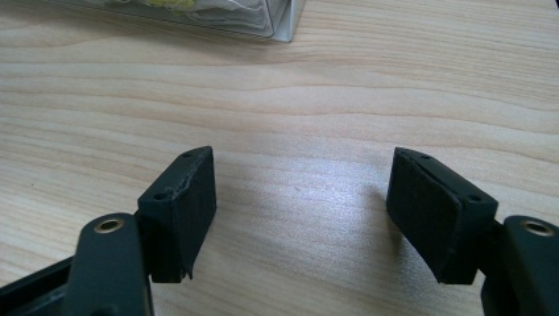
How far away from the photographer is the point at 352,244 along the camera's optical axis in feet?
0.321

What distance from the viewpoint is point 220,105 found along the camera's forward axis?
0.128 m

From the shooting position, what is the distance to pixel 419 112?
0.126m

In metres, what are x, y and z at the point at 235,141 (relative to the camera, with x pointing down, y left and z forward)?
(-0.007, 0.018, 0.119)

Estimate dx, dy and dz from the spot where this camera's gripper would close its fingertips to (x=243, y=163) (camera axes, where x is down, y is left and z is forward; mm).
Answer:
(-4, 23, 1)

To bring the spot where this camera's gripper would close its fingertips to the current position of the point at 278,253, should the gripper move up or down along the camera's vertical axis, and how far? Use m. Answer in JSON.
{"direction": "down", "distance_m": 0.026}

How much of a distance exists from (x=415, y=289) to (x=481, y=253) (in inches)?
1.33

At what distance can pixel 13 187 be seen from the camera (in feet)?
0.357

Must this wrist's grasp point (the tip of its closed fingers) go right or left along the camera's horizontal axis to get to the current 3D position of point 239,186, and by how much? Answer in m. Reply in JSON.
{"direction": "left", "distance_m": 0.024}

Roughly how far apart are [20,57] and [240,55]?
0.109m

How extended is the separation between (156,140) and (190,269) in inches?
2.57

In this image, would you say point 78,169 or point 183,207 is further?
point 78,169

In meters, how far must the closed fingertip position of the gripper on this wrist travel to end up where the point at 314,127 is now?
0.023

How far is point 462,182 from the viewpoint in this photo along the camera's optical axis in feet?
0.229

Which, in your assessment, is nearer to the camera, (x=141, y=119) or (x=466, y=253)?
(x=466, y=253)

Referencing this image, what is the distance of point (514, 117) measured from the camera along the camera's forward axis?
12.5 cm

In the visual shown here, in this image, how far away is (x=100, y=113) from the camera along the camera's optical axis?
0.126 m

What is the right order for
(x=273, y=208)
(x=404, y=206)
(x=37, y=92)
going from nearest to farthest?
(x=404, y=206), (x=273, y=208), (x=37, y=92)

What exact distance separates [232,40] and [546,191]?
15.1cm

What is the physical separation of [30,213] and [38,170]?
1.8cm

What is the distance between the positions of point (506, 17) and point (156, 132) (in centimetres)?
19.5

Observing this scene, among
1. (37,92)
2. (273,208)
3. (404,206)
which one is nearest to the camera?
(404,206)

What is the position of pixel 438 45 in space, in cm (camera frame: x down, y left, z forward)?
(-5.8, -8.3, 14.8)

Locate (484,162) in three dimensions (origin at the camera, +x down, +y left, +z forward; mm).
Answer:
(2, -82, 114)

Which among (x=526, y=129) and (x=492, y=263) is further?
(x=526, y=129)

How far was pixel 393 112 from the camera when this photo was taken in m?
0.126

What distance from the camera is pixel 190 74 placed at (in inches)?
5.38
